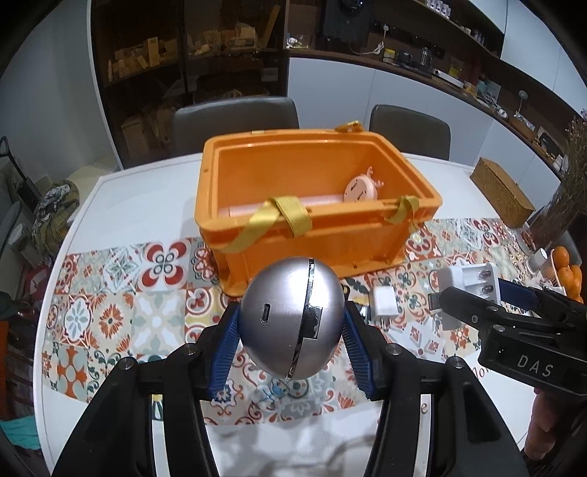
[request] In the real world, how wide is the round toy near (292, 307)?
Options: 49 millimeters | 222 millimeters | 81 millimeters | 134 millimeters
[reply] 49 millimeters
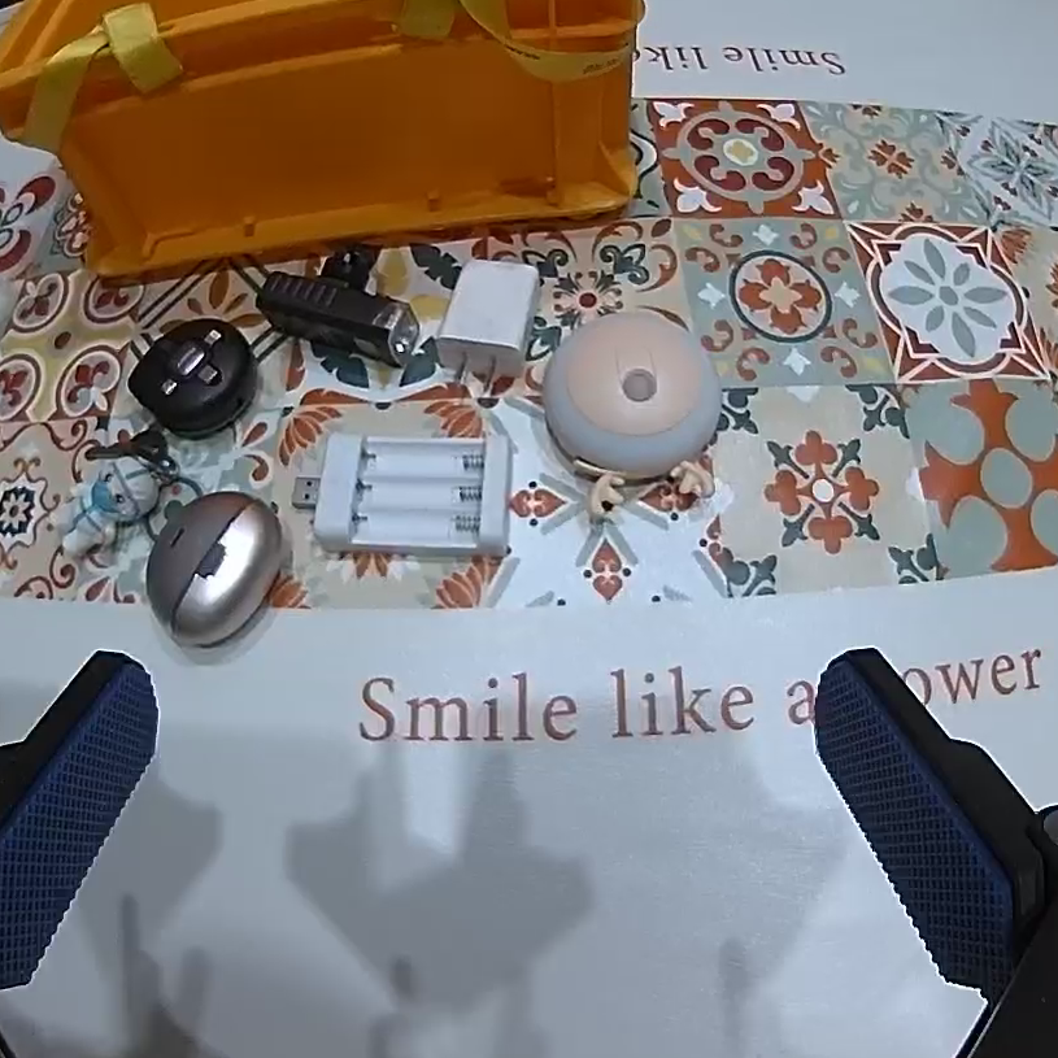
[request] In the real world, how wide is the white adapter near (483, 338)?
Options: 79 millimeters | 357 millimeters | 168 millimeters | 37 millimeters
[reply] 37 millimeters
